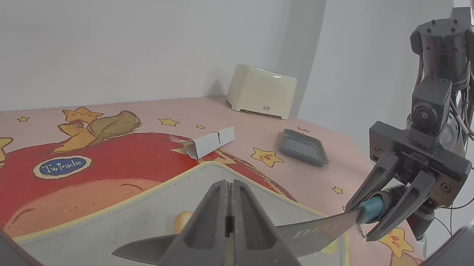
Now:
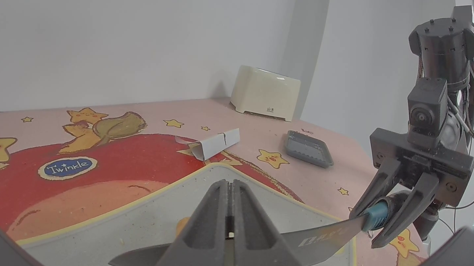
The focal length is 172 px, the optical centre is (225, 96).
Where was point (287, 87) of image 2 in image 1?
[284, 85]
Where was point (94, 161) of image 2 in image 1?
[88, 160]
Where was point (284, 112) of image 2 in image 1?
[280, 110]
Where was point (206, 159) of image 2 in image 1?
[200, 158]
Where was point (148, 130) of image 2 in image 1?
[143, 128]
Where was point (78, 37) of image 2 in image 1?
[72, 37]
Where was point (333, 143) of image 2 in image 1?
[329, 141]
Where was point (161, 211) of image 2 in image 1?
[153, 209]
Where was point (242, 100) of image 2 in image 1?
[238, 99]
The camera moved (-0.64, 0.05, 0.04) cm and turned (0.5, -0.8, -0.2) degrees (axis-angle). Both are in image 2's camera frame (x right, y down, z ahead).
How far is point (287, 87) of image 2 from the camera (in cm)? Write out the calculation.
Match in image 1: (284, 85)
Lens distortion: small
Without the rotation = (284, 85) rotated by (-0.5, 0.8, 0.2) degrees = (287, 87)
Parallax in x = 287 - 287 = 0 px, too small to triangulate
Depth by eye ~ 58.7 cm
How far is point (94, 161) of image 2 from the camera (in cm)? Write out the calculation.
Match in image 1: (88, 160)
Lens distortion: too large to triangulate
Depth by eye ~ 16.1 cm
